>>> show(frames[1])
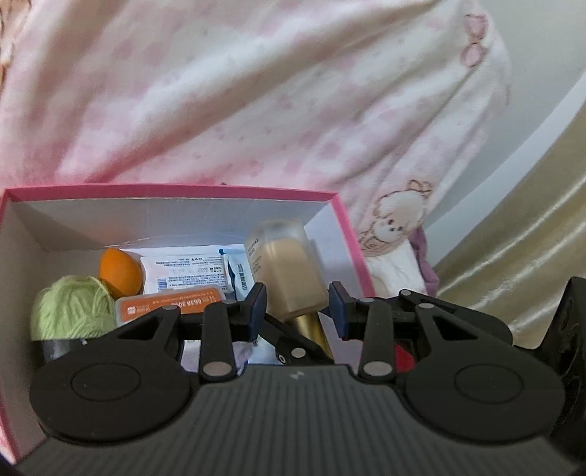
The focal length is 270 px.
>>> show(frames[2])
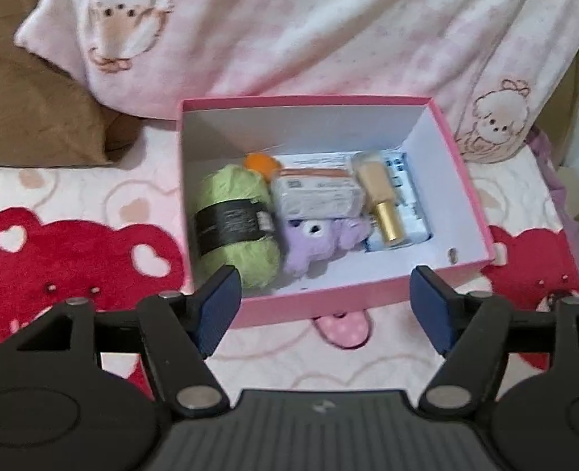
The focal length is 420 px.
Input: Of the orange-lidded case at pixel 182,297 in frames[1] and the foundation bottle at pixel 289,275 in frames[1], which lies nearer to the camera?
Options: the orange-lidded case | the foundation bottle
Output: the foundation bottle
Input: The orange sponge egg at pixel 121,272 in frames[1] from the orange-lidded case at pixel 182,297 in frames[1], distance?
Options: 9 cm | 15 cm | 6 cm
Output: 6 cm
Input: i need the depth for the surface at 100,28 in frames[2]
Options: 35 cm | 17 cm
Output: 35 cm
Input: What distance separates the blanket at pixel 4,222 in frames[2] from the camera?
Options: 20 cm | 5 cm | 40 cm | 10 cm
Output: 40 cm
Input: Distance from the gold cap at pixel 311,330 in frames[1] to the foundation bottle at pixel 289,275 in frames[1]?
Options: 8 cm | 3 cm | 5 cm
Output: 3 cm
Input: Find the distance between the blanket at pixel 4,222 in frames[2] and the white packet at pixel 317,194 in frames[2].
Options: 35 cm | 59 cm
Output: 35 cm
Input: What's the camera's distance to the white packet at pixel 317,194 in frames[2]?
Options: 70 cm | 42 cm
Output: 42 cm
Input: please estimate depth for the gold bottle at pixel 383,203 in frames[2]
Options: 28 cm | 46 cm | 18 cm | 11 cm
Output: 46 cm
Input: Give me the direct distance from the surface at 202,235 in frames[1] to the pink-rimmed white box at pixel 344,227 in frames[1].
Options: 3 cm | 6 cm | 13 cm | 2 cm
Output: 13 cm
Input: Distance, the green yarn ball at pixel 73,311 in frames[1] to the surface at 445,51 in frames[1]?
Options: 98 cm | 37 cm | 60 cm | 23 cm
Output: 37 cm
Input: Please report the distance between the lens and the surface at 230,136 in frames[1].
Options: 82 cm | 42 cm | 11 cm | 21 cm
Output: 21 cm
